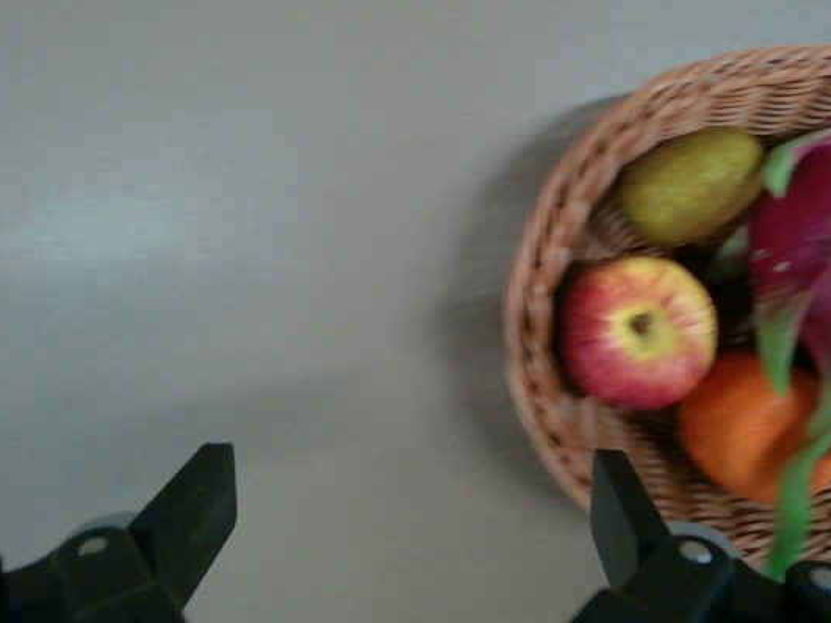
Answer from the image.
**If this photo were cut into a left photo and a right photo, which one, right or left, would the basket at (542, 263) mostly be missing from?
A. left
B. right**
A

**Suppose the lens faces north horizontally: is the basket at (542, 263) more to the west or east of the image centre?
A. west
B. east**
B

**With pixel x growing to the right, is the red apple at (637, 332)'s x-coordinate larger or smaller than the gripper's in the camera image?
A. smaller
B. larger**
B

